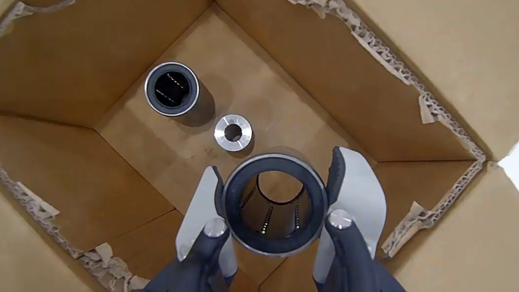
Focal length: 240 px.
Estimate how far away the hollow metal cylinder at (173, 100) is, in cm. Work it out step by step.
Physical span ≈ 4.8 cm
Opposite edges: (158, 112), (199, 80)
Span in pixels = √((199 − 158)² + (112 − 80)²) = 52 px
Depth = focal length × physical span ÷ span in pixels = 240 × 4.8 ÷ 52 = 22.2 cm
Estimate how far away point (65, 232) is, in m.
0.144
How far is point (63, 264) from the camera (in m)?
0.134
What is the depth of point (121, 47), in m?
0.229
